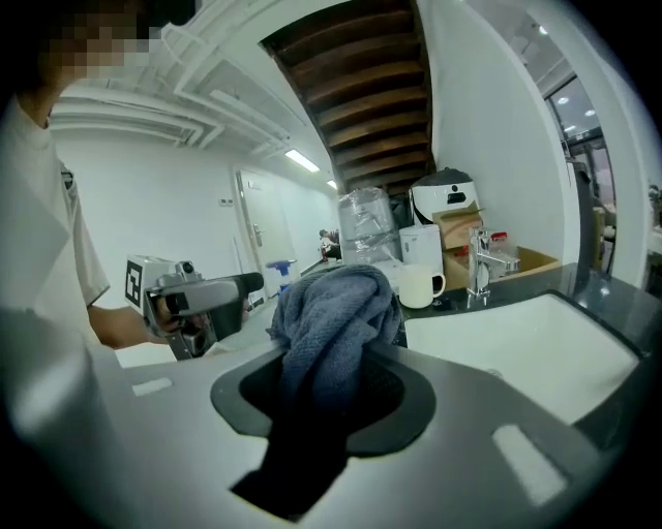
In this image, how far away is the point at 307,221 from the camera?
11.863 ft

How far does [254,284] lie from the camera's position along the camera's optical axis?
0.641 ft

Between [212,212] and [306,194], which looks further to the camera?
[306,194]

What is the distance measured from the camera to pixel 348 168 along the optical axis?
2.00 metres

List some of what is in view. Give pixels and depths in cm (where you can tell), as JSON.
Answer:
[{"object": "faucet", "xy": [479, 263]}, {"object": "cloth", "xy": [337, 310], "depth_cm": 8.1}]

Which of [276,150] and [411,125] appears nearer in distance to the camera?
[411,125]

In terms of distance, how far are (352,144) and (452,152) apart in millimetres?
1136

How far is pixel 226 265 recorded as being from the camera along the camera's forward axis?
1.70 metres

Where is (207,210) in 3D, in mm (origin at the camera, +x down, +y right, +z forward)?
(-598, -1422, 1521)

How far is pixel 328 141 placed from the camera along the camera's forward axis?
61.31 inches

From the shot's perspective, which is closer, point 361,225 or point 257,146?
point 361,225

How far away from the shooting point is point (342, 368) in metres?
0.07

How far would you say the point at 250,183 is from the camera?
6.927 ft

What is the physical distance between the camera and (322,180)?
4.30 meters

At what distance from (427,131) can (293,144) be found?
6.669ft

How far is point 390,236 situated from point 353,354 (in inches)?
53.40

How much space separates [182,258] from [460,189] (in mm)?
2569

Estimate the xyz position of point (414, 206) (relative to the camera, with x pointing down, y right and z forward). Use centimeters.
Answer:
(-50.0, 77.4, 127.6)
